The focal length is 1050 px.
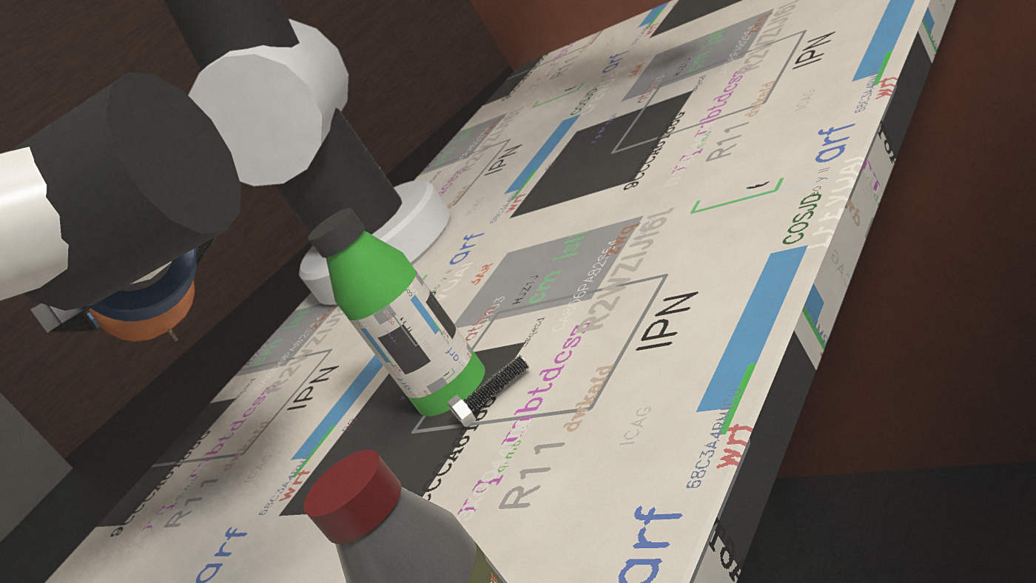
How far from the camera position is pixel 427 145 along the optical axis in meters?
4.33

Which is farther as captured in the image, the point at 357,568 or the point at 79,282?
the point at 79,282

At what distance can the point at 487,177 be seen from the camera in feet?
3.17

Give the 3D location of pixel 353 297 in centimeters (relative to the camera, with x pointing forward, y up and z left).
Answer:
(59.5, -0.3, 9.3)

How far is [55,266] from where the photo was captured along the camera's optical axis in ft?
1.58

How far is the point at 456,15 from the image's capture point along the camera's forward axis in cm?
452.6

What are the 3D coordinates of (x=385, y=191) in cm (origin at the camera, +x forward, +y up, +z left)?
(90.0, 8.6, 11.3)

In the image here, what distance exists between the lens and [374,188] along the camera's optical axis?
2.914ft

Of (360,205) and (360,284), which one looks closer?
(360,284)

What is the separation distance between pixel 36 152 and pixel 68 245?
44 mm

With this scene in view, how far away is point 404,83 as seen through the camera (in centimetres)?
436.5

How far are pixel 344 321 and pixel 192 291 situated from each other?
127 mm

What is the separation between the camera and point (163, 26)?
148.22 inches

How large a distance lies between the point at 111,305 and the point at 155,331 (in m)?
0.16

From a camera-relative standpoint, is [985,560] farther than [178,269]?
Yes

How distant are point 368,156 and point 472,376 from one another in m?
0.33

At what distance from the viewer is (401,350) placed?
609 millimetres
